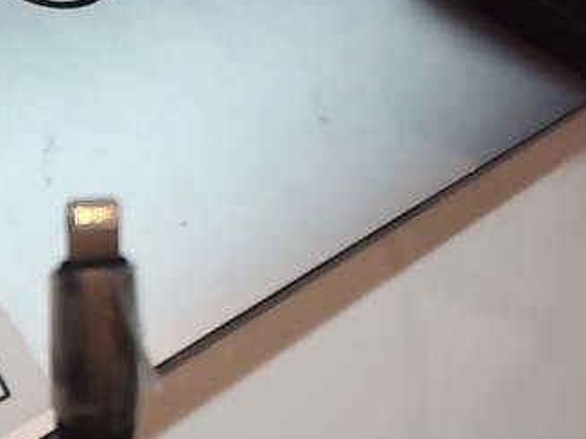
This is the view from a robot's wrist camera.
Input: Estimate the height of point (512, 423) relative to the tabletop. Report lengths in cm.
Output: 0
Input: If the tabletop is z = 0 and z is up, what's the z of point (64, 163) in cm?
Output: 2
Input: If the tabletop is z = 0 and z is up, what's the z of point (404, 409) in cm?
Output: 0
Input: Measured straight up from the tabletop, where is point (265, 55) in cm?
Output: 2
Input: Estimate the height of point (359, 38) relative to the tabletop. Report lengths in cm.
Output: 2
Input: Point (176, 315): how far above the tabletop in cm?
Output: 2
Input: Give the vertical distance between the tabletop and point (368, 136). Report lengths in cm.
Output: 2
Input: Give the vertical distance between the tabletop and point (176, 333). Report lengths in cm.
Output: 2
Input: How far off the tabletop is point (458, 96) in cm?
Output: 2
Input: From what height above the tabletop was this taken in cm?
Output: 18
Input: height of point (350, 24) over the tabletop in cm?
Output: 2
